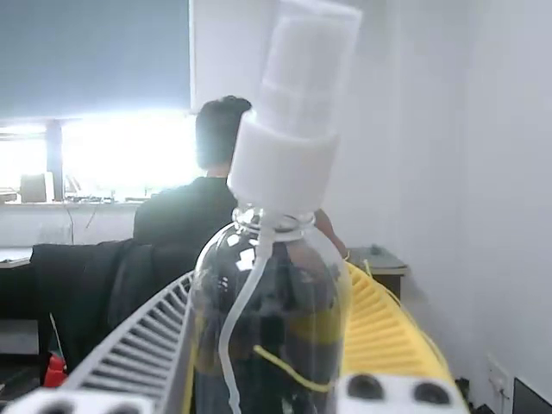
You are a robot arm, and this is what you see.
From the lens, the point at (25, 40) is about 253.2 centimetres away.
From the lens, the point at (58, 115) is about 250.8 centimetres away.
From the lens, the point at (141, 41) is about 241.4 centimetres away.
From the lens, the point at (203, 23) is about 233.4 centimetres away.
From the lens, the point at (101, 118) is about 247.7 centimetres away.
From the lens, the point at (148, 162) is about 243.1 centimetres away.
